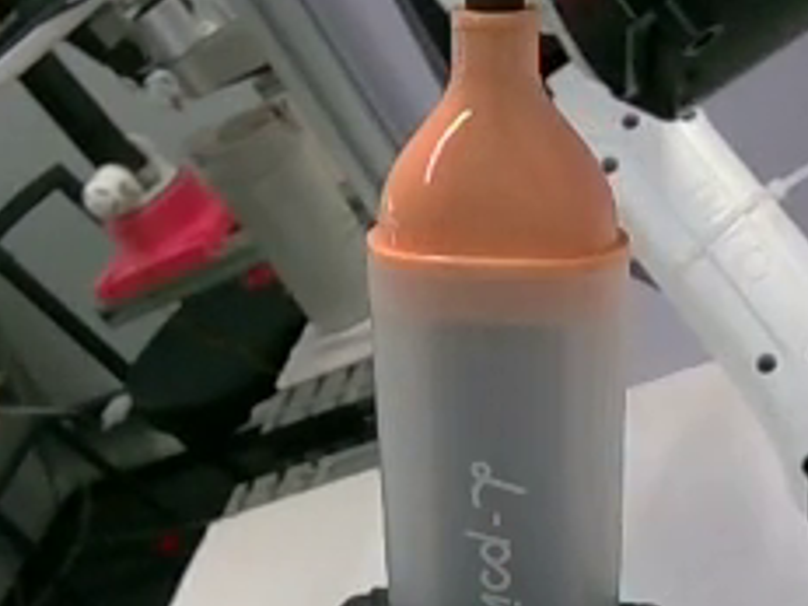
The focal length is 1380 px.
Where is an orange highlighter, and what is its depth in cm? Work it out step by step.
Position in the image: (501, 253)
Opposite edges: (379, 430), (620, 430)
Apparent size = 620 - 379 = 241 px
Physical size ≈ 2.3 cm
Distance = focal length * physical size / apparent size = 1380 * 2.3 / 241 = 13.2 cm
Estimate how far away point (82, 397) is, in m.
2.70
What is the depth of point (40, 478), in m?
2.82
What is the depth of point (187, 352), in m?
1.73
